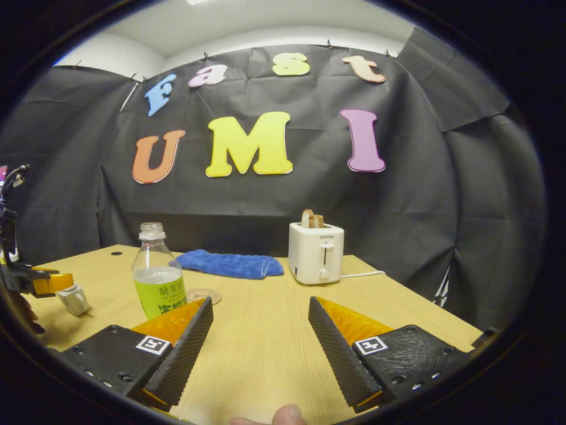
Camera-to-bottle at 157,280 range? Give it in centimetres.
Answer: 15.2
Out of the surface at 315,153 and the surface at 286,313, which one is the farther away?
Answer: surface at 315,153
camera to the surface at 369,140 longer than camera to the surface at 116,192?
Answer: No
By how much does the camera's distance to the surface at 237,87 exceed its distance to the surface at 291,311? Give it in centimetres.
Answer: 42.8
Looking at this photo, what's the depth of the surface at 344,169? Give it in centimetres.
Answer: 64.9
